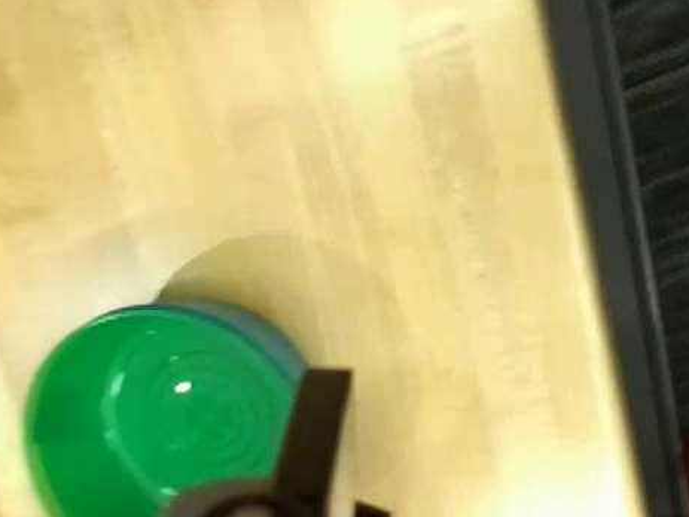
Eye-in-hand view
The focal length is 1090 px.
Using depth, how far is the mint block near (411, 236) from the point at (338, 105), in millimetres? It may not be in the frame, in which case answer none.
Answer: none
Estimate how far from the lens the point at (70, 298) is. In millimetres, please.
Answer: 485 millimetres
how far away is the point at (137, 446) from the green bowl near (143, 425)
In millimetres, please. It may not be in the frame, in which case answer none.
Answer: 10 millimetres
